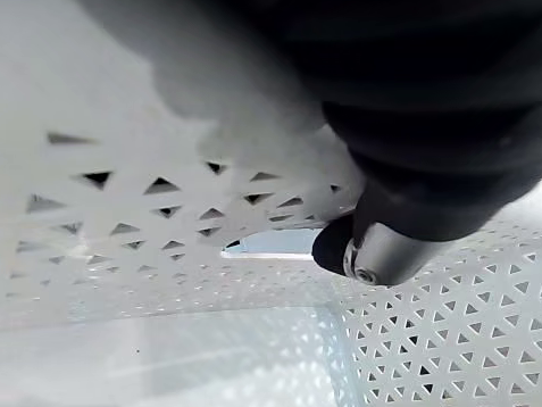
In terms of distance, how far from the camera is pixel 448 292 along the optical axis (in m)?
0.227

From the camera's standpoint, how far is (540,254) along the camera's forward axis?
0.187m

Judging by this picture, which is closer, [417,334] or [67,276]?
[67,276]

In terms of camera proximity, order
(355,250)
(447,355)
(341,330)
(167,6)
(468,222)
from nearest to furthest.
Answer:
(167,6) → (468,222) → (355,250) → (447,355) → (341,330)

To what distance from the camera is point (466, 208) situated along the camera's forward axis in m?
0.064

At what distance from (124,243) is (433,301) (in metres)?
0.212

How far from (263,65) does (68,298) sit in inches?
4.83

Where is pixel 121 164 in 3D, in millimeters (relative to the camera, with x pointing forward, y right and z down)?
(65, -28, -7)

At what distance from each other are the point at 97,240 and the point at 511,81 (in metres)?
0.092

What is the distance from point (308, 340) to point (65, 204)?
24.6cm

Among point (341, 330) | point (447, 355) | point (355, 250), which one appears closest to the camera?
point (355, 250)

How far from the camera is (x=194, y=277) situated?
0.150 m

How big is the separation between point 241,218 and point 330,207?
0.085ft

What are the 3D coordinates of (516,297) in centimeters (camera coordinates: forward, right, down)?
(19.4, 13.7, 5.3)

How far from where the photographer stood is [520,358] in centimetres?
18.8

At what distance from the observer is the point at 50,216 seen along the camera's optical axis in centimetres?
7.4

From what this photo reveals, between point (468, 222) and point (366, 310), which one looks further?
point (366, 310)

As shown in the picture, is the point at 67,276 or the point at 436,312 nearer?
the point at 67,276

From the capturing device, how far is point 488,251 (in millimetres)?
201

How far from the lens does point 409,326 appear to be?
9.64 inches

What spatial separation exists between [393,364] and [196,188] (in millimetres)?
239

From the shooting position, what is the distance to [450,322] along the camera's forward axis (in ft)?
0.727

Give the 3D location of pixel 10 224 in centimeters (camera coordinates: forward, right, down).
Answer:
(7.3, -5.7, 0.5)
